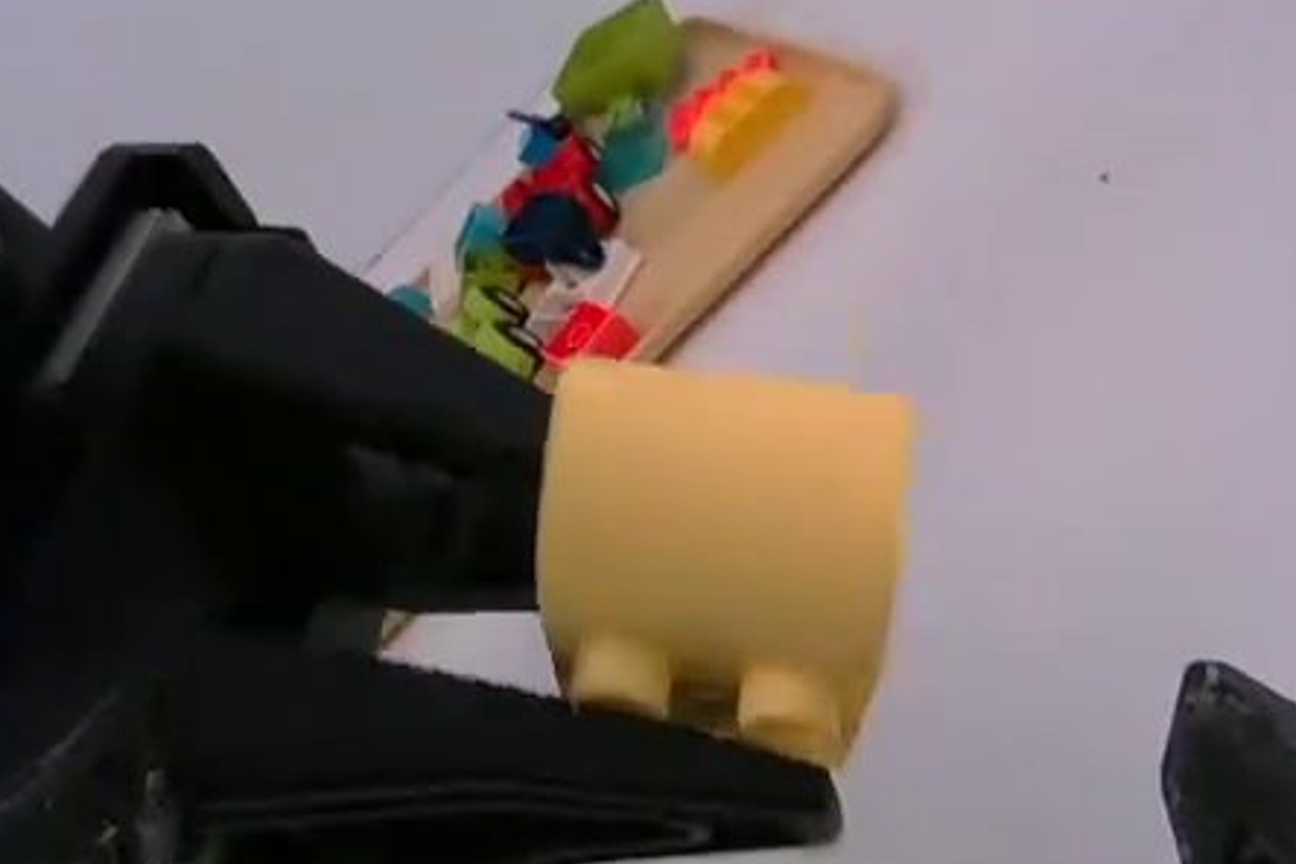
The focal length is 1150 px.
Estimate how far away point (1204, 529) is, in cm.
27.8
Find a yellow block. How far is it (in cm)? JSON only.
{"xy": [716, 512], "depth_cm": 10.1}
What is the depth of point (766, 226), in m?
0.483
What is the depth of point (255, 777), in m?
0.100
